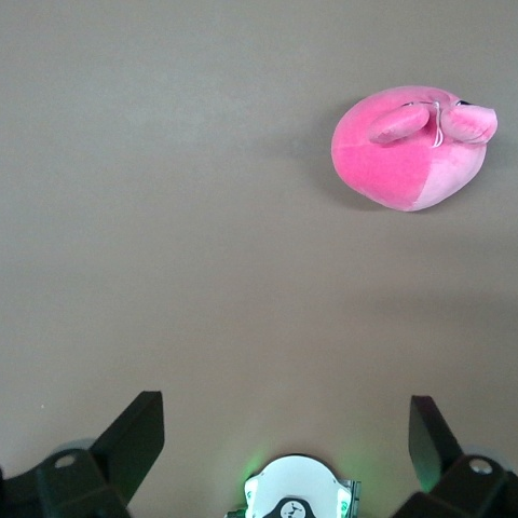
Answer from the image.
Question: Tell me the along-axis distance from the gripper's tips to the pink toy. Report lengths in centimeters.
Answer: about 28.7 cm

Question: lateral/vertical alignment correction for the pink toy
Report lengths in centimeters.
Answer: right by 11.1 cm; up by 16.1 cm

